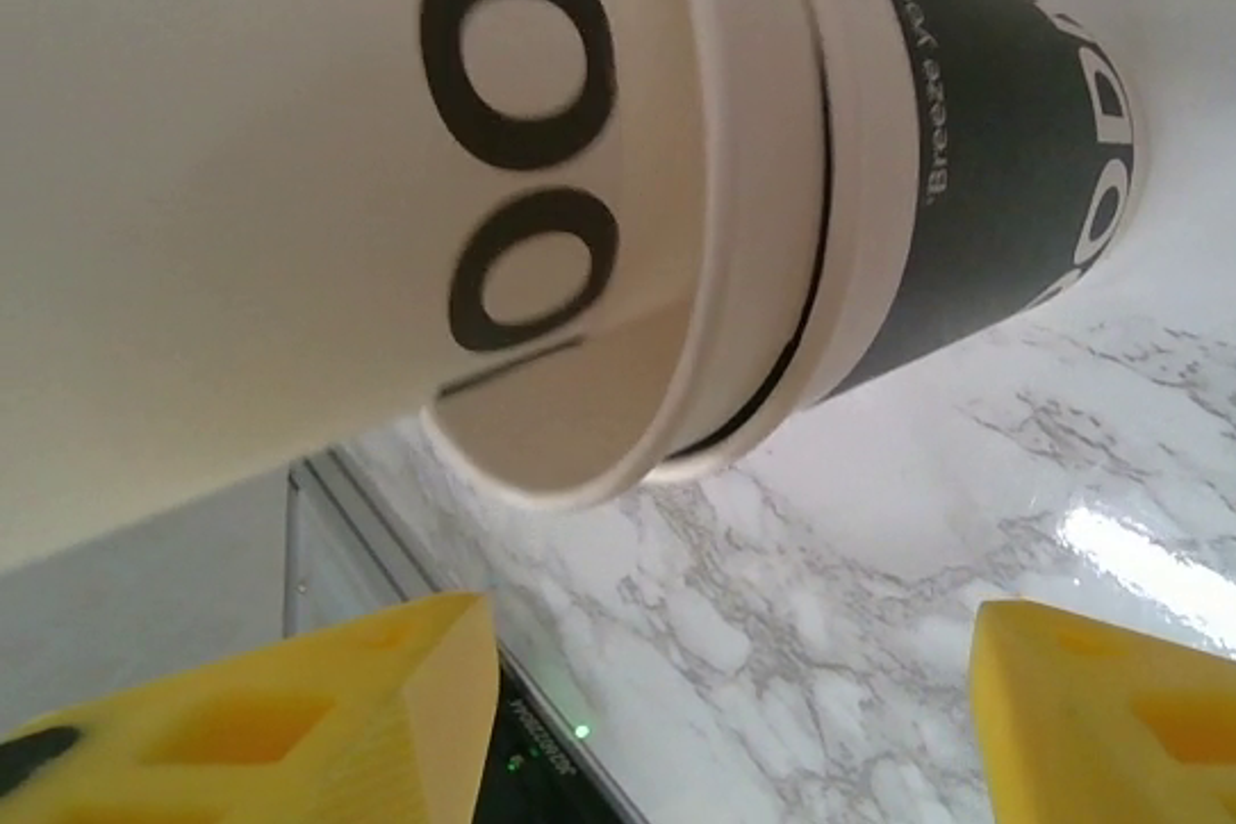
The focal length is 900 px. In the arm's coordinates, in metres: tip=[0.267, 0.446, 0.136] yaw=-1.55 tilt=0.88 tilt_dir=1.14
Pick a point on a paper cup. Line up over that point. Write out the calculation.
Paper cup: at (984, 144)
Spot straight below the gripper: (1193, 442)
Gap right in the picture: about 0.003 m
Gap up in the picture: about 0.053 m
Picture right, in the arm's axes = (cos(yaw), sin(yaw)) = (cos(-1.55), sin(-1.55)) = (0.021, -1.000)
Picture up, in the arm's axes = (-sin(yaw), cos(yaw)) = (1.000, 0.021)
Move = gap right * picture right + gap up * picture up = 0.003 * (0.021, -1.000) + 0.053 * (1.000, 0.021) = (0.053, -0.002) m
New position = tip + move = (0.267, 0.446) + (0.053, -0.002) = (0.320, 0.444) m
Distance to move = sqrt(0.053^2 + (-0.002)^2) = 0.053 m
Lined up before moving (within 0.02 m)? 0.053 >= 0.02, so no
